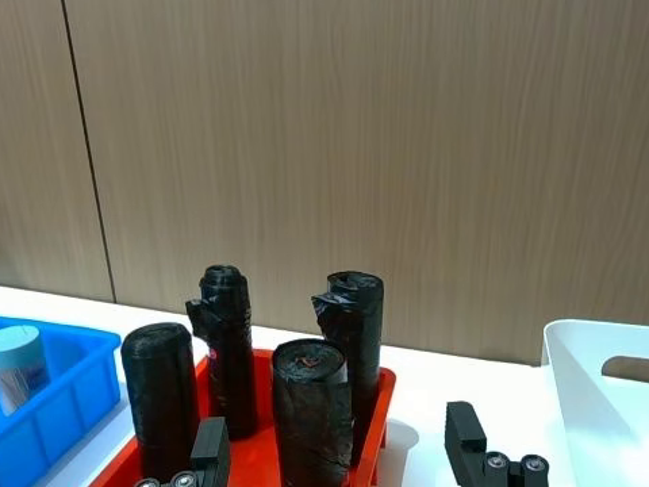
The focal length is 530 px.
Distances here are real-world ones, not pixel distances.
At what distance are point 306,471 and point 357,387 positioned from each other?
0.384 feet

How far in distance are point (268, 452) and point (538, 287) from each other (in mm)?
332

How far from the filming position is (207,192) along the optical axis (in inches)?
25.94

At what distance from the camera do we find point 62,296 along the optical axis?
0.786 m

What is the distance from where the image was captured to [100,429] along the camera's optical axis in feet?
1.651

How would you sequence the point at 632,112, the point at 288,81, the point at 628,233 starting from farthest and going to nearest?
the point at 288,81 > the point at 628,233 > the point at 632,112

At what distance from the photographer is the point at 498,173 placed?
54.8 cm

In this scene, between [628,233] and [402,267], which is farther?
[402,267]

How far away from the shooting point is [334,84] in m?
0.569

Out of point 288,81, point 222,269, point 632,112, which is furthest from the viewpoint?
point 288,81

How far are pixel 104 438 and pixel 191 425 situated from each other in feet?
0.609

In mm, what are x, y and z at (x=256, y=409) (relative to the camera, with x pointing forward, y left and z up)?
(488, 63, -154)

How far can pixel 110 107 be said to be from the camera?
66.1cm

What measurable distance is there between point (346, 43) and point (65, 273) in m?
0.522

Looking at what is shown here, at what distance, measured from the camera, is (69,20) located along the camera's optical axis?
638mm

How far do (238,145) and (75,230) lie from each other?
0.290m

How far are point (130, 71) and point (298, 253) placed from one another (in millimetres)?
295

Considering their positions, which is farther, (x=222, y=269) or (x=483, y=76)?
(x=483, y=76)

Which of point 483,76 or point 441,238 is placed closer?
point 483,76

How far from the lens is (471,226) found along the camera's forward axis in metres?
0.574

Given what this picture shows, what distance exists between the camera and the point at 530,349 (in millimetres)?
601

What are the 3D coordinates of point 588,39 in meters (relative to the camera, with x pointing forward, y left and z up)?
(0.486, -0.240, 0.185)

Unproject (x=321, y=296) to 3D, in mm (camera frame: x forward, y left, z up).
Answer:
(421, 3, -43)
